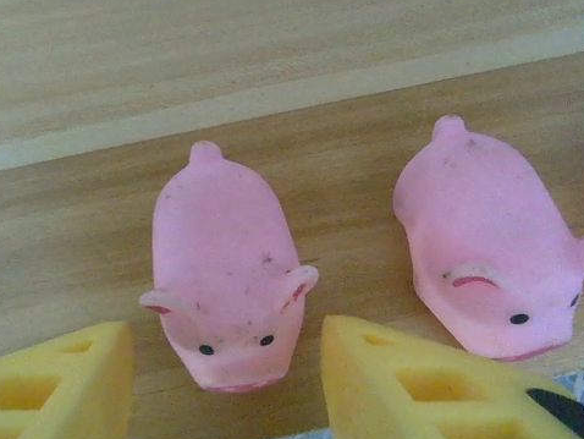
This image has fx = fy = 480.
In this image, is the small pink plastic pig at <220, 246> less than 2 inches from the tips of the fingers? Yes
